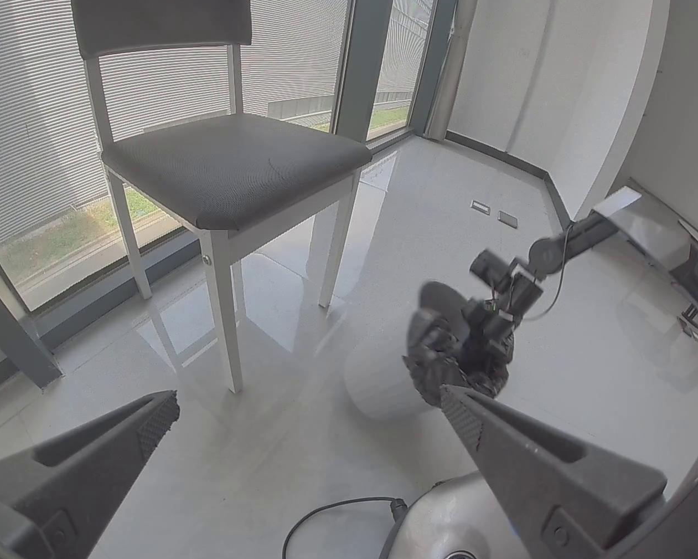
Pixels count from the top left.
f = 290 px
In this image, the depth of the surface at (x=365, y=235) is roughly 1.094 metres.
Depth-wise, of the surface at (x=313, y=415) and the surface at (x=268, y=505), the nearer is the surface at (x=268, y=505).
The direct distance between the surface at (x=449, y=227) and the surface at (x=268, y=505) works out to 1.214 metres.
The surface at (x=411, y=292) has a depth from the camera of 0.910 metres.
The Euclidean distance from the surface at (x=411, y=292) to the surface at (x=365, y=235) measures 0.310 metres.
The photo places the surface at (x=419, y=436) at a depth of 0.579 metres.
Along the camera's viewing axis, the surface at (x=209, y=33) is 0.408 metres out.
